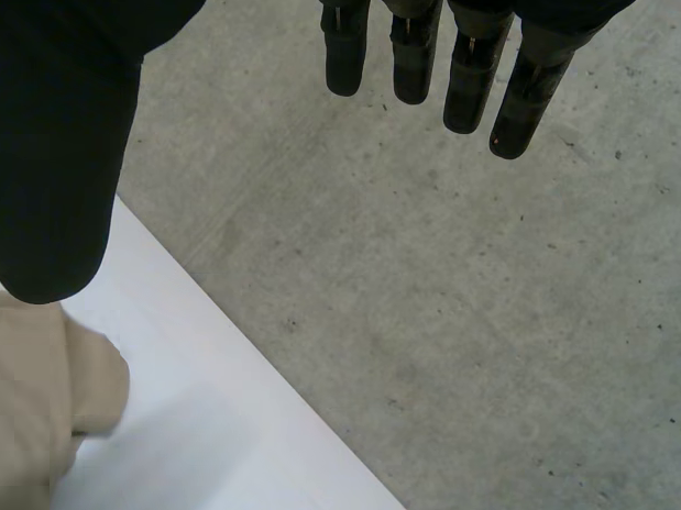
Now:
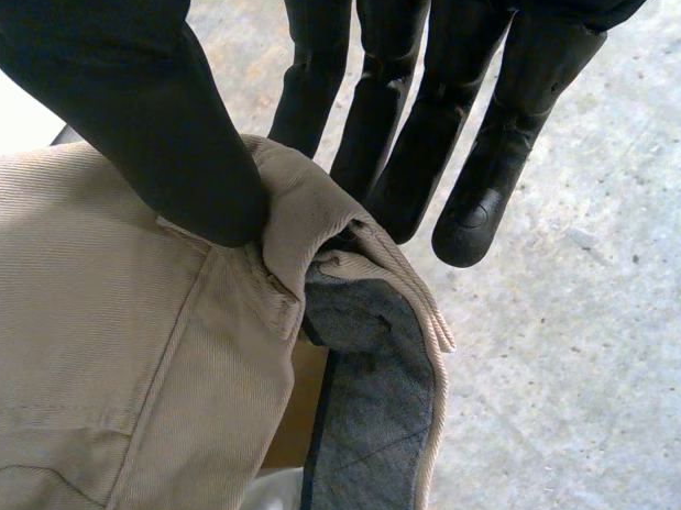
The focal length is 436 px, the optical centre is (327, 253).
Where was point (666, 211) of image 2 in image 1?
[653, 105]
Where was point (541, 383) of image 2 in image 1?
[517, 279]
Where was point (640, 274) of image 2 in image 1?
[621, 170]
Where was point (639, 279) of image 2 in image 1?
[620, 175]
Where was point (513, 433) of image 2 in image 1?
[487, 327]
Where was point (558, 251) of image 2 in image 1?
[542, 147]
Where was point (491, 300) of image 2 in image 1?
[472, 198]
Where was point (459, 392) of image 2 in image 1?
[437, 290]
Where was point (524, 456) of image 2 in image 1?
[496, 348]
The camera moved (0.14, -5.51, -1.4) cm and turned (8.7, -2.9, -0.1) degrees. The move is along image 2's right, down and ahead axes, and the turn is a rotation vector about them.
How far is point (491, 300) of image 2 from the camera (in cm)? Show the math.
In image 1: (472, 198)
Lens distortion: small
Without the rotation = (472, 198) rotated by (-8.7, 2.9, 0.1) degrees = (496, 264)
Disparity in y = 264 - 300 = -36 px
Pixels from centre = 264 - 253 = 11 px
Depth = (focal length * move down - pixels from centre * move ahead) / disparity = (436 * (-5.51) - 11 * (-1.4)) / (-36) = (-2402.36 - (-15.4)) / (-36) = -2386.96 / (-36) = 66.3 cm
